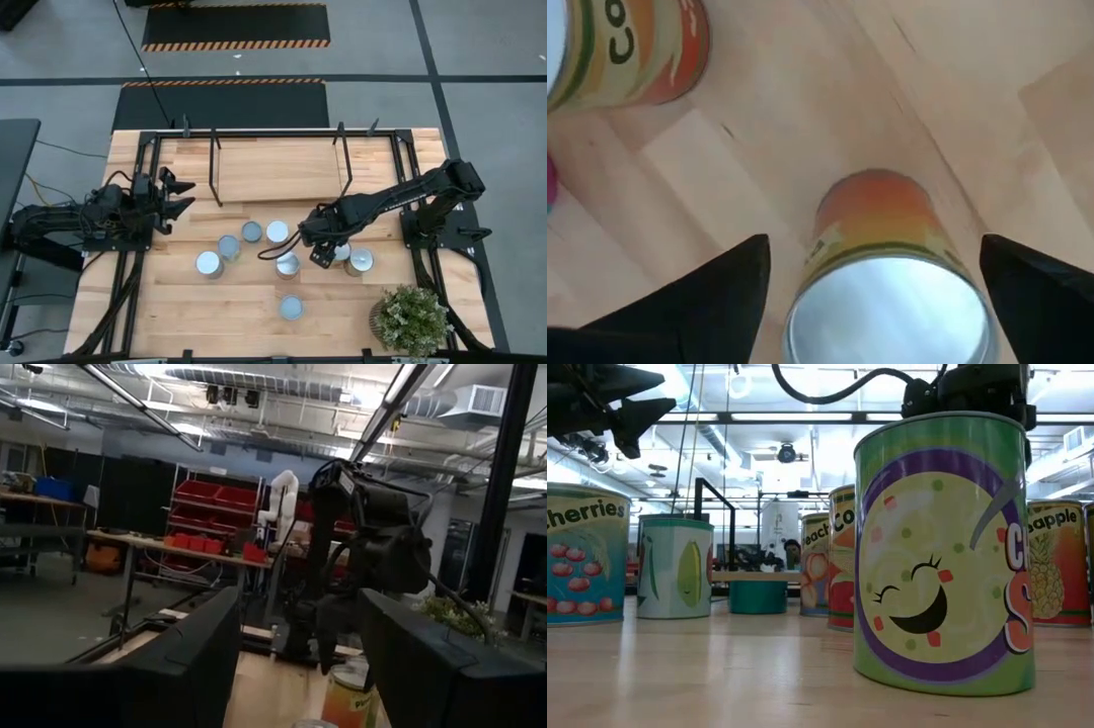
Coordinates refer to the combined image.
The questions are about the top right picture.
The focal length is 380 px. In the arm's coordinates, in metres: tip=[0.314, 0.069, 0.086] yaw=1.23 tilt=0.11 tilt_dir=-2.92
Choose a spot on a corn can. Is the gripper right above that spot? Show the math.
Corn can: at (579, 29)
Spot straight below the gripper: (880, 231)
Offset right in the picture ~ -0.081 m
Offset up in the picture ~ 0.060 m
Picture right, in the arm's axes = (cos(yaw), sin(yaw)) = (cos(1.23), sin(1.23)) = (0.334, 0.942)
Picture up, in the arm's axes = (-sin(yaw), cos(yaw)) = (-0.942, 0.334)
Move = offset right * picture right + offset up * picture up = -0.081 * (0.334, 0.942) + 0.060 * (-0.942, 0.334) = (-0.084, -0.056) m
Target = tip + move = (0.314, 0.069) + (-0.084, -0.056) = (0.230, 0.013) m
Distance to move = sqrt((-0.084)**2 + (-0.056)**2) = 0.101 m
Lined up (within 0.02 m)? 0.101 >= 0.02, so no
